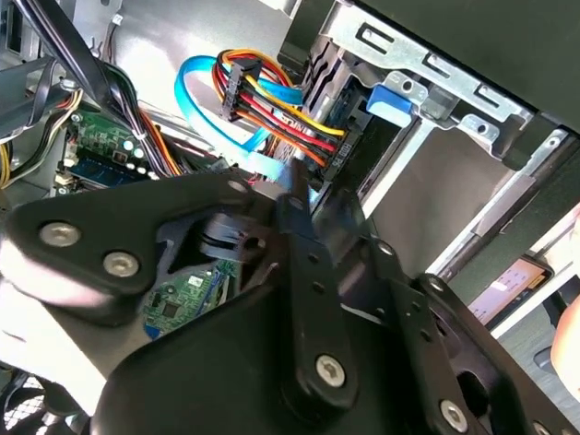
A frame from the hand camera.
nearest to cam (the point at (293, 343)|the point at (196, 230)) = The point at (293, 343).
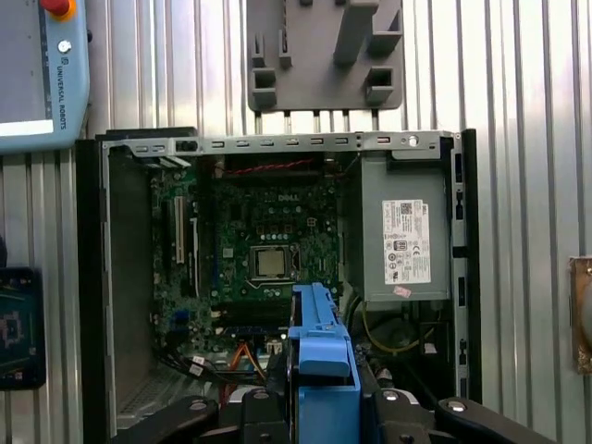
nearest to cam (the point at (159, 392)|the point at (577, 182)) = The point at (159, 392).
